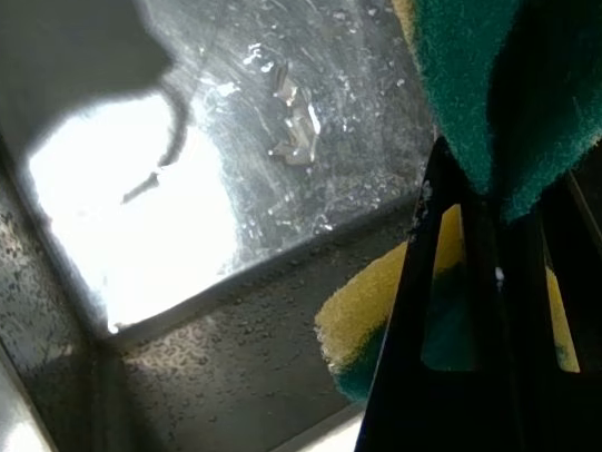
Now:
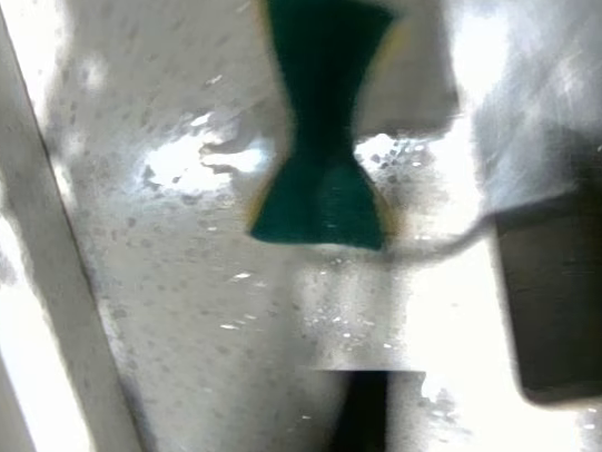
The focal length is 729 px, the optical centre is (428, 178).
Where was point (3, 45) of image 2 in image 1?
out of view
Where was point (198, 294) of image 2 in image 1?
out of view
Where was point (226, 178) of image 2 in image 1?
out of view
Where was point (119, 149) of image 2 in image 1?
out of view
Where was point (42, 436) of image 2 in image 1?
out of view
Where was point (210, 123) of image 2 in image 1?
out of view
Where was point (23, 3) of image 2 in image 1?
out of view
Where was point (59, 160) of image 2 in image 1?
out of view
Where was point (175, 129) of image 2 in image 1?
out of view
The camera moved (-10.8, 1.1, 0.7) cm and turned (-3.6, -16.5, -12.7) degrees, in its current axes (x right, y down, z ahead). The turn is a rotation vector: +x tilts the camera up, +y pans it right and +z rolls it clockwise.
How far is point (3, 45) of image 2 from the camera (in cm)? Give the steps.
In image 1: out of view, so can't triangulate
Depth by eye ≈ 25.5 cm
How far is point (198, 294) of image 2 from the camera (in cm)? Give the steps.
In image 1: out of view, so can't triangulate
Depth by eye ≈ 28.6 cm
